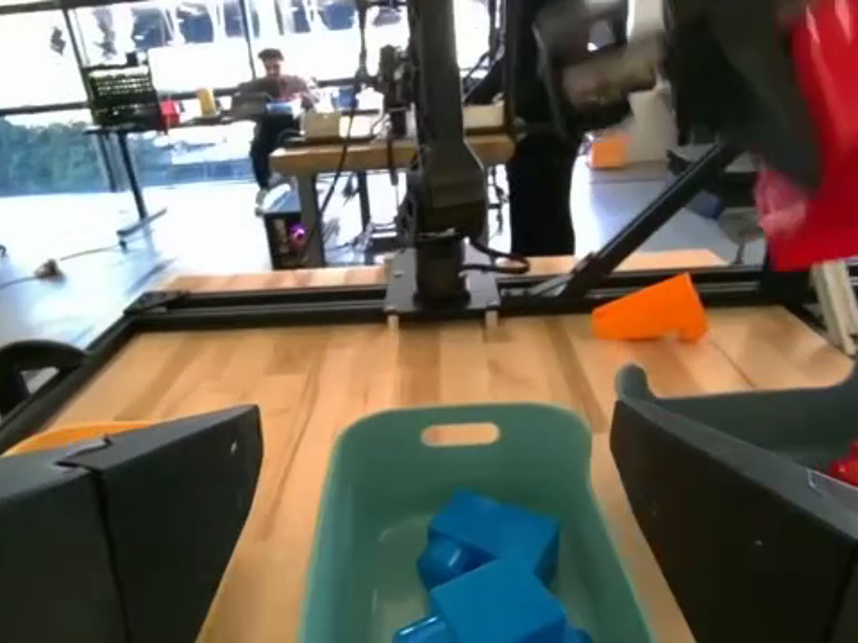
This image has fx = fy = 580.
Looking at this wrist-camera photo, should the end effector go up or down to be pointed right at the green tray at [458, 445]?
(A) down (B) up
(A)
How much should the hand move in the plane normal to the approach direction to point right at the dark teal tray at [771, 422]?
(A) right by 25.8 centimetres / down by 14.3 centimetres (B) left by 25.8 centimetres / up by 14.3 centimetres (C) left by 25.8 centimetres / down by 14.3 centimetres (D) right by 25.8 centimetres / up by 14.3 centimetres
(A)
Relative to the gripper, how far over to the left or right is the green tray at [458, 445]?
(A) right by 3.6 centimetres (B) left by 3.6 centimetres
(A)
